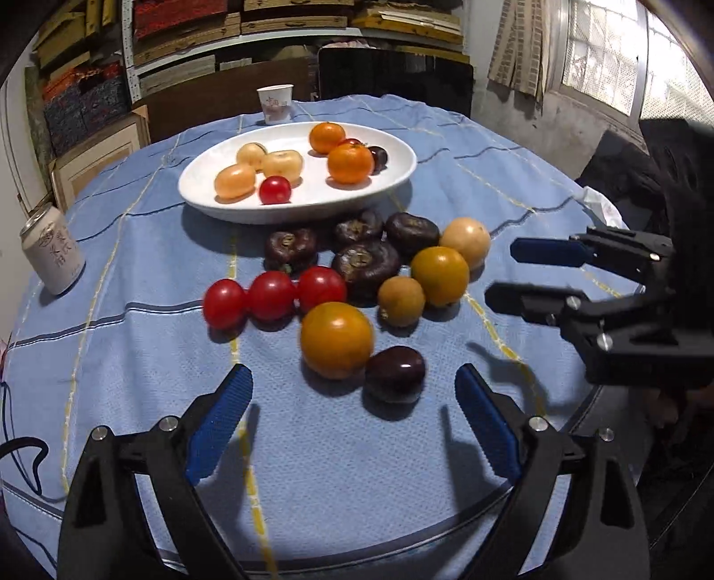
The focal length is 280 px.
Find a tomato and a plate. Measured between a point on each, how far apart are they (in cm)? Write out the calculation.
Tomato: at (321, 284), depth ~ 15.2 cm
Plate: at (316, 192), depth ~ 25.3 cm
Gap across the image ~ 9.6 cm
Depth gap = 25.3 - 15.2 = 10.1 cm
Total distance = sqrt(gap across the image**2 + depth gap**2) = sqrt(9.6**2 + 10.1**2) = 13.9 cm
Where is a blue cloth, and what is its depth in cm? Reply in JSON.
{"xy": [350, 488], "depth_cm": 10.3}
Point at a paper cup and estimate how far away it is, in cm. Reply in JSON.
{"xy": [276, 99], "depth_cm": 42.8}
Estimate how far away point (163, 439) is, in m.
0.059
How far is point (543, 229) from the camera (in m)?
0.238
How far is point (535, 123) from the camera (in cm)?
107.6
